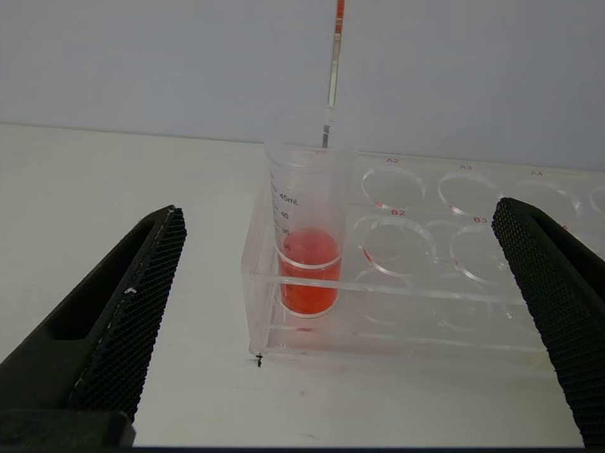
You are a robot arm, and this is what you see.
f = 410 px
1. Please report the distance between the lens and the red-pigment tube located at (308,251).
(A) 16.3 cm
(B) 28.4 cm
A
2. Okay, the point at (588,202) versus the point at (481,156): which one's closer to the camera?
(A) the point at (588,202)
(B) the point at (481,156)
A
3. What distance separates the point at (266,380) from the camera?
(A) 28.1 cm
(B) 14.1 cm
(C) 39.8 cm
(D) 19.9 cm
D
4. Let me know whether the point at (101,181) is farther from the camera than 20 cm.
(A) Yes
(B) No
A
